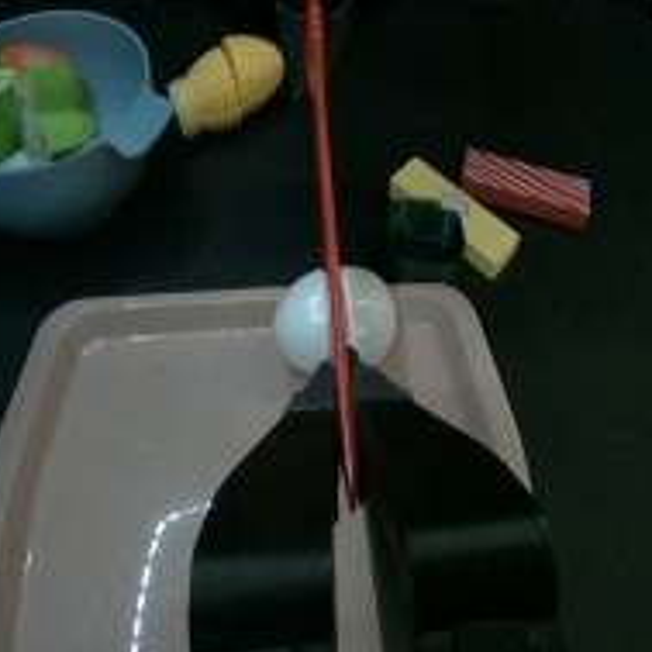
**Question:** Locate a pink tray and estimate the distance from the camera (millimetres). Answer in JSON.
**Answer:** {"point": [136, 519], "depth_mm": 238}

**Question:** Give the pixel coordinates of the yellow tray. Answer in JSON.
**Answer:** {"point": null}

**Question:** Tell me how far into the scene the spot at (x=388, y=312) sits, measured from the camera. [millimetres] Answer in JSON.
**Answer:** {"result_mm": 255}

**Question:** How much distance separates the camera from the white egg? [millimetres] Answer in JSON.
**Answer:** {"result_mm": 252}

